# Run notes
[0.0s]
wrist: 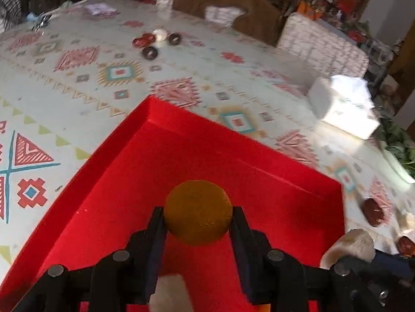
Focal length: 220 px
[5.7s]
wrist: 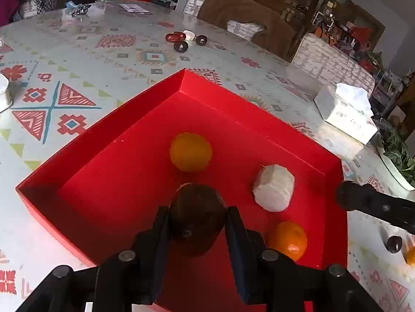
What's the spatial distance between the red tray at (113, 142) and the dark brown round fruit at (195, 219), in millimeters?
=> ~129 millimetres
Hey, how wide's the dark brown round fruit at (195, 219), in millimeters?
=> It's about 28 millimetres across.
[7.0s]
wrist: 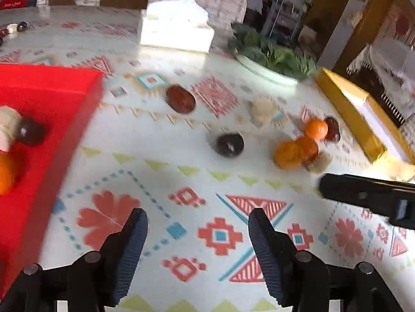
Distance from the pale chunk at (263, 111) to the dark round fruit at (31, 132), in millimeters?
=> Best guess: 270 millimetres.
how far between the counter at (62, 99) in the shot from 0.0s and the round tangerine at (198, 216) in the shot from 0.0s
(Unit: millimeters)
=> That's roughly 241 millimetres.
